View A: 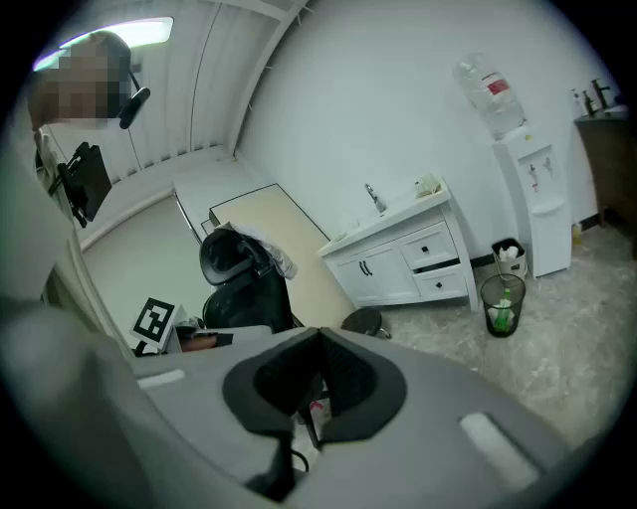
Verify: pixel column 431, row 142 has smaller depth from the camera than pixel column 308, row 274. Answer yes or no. Yes
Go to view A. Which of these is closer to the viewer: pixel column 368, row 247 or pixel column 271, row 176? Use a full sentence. Checking pixel column 368, row 247 against pixel column 271, row 176, the one with less depth is pixel column 368, row 247.
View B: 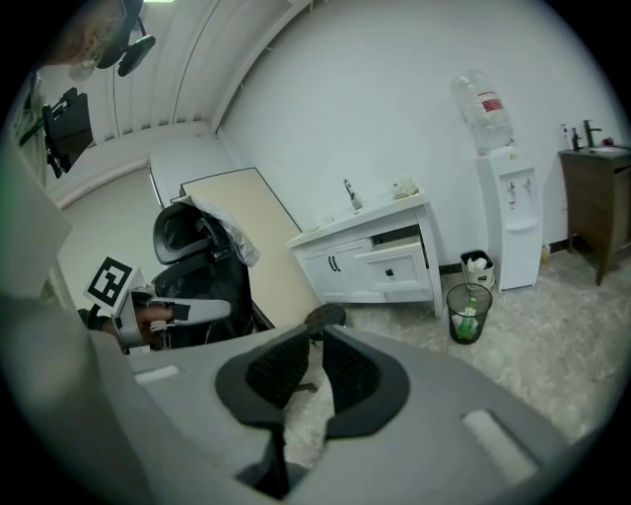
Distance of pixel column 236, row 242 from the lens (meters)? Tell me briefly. Pixel column 236, row 242 lies at roughly 0.47m from the camera.
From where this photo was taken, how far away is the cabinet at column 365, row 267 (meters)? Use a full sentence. The z-distance from the camera to the cabinet at column 365, row 267 is 0.67m.
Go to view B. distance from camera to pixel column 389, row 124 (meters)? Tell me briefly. The depth at pixel column 389, row 124 is 0.79m.
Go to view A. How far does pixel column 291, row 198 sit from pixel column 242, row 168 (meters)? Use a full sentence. Between pixel column 242, row 168 and pixel column 291, row 198, the distance is 1.10m.
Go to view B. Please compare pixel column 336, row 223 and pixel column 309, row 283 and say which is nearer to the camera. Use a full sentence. For pixel column 336, row 223 versus pixel column 309, row 283, closer to the camera is pixel column 336, row 223.
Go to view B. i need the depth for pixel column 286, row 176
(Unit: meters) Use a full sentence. The range from the camera to pixel column 286, row 176 is 1.47m.
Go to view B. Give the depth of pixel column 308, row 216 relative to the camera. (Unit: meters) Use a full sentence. The distance from the camera to pixel column 308, row 216 is 1.57m.
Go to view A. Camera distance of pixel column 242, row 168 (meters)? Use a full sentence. Pixel column 242, row 168 has a depth from the camera of 2.04m.
